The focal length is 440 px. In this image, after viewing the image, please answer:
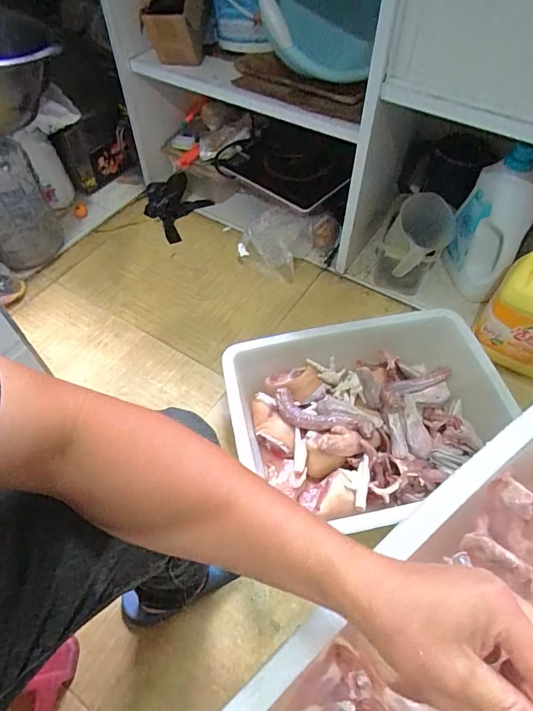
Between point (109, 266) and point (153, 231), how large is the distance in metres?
0.157

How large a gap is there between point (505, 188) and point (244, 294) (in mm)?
603

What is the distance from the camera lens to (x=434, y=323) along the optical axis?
33.97 inches

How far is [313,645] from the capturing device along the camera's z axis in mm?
325

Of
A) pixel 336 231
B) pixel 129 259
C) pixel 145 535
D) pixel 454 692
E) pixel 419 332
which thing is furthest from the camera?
pixel 129 259

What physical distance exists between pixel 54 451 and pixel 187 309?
842mm

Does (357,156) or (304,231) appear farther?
(304,231)

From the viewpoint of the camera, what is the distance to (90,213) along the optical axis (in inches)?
48.77

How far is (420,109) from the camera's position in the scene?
70.2 cm

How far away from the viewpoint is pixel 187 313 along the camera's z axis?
110.2cm

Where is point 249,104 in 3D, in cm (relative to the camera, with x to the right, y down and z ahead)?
(-3.3, -49.3, 86.3)

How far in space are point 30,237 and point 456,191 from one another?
3.473ft

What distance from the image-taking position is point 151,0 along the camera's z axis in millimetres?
656

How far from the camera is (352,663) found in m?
0.373

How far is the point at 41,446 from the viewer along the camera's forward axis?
11.14 inches

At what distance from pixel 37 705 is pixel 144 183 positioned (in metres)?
1.146

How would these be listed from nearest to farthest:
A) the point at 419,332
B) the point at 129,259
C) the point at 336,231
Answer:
the point at 419,332, the point at 336,231, the point at 129,259

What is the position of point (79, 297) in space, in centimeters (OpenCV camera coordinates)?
(-47.9, -14.8, 112.6)

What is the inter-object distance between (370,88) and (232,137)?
45.8 centimetres

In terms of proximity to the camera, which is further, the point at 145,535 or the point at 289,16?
the point at 289,16

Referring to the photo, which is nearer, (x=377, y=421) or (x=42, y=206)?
(x=377, y=421)

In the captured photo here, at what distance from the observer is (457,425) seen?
80.9 cm

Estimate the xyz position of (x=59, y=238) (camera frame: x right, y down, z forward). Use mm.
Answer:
(-567, -319, 1202)
